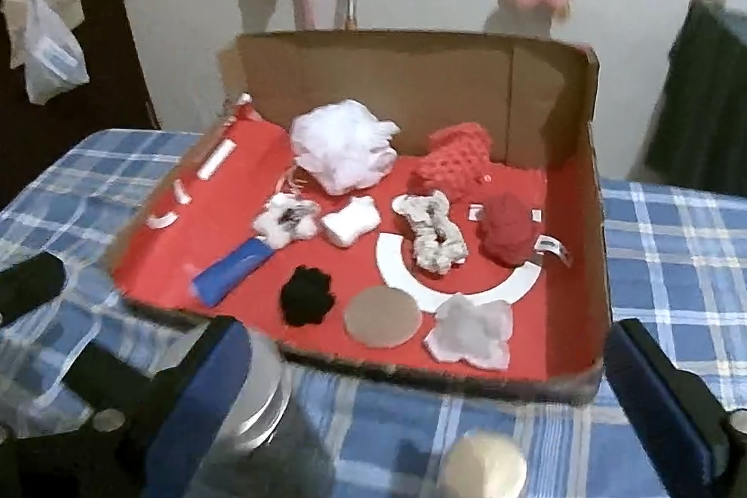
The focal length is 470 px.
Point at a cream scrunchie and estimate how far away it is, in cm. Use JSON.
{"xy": [432, 233], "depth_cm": 36.9}
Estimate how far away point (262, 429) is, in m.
0.153
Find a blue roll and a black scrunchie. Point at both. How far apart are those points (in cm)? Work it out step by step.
Blue roll: at (229, 275), depth ≈ 34.8 cm
Black scrunchie: at (308, 297), depth ≈ 31.0 cm
Difference across the image ≈ 7.7 cm
Depth difference = 34.8 - 31.0 = 3.8 cm
Straight-line distance = √(difference across the image² + depth difference²) = √(7.7² + 3.8²) = 8.6 cm
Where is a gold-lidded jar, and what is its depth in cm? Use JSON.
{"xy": [483, 471], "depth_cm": 17.4}
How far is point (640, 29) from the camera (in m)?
1.120
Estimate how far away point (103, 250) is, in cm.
38.9
